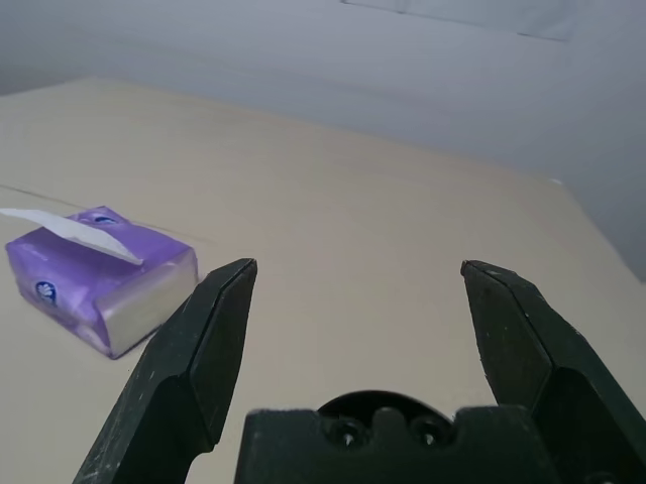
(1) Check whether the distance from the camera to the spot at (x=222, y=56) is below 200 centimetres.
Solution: yes
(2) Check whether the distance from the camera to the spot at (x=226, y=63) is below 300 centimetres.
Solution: yes
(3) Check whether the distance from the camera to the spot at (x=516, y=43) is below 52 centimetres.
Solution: no
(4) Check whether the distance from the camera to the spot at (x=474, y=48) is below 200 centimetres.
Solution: yes
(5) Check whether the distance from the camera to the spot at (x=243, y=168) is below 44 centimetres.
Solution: no
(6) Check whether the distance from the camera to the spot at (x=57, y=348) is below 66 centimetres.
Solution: yes
